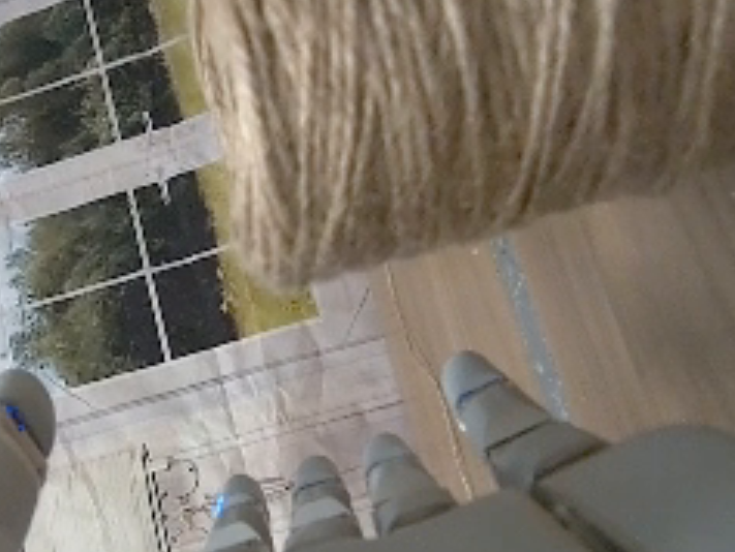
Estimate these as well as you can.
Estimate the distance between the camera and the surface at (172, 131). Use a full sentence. The camera is separated from the surface at (172, 131) by 0.602 m.
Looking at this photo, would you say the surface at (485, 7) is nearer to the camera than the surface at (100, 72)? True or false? true
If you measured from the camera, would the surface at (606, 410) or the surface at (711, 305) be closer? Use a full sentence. Of the surface at (711, 305) and the surface at (606, 410), the one nearer the lens is the surface at (711, 305).
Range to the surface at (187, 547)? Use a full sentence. The camera sees the surface at (187, 547) at a depth of 0.485 m.
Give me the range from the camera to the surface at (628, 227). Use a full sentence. Along the camera's viewing axis, the surface at (628, 227) is 0.227 m out.
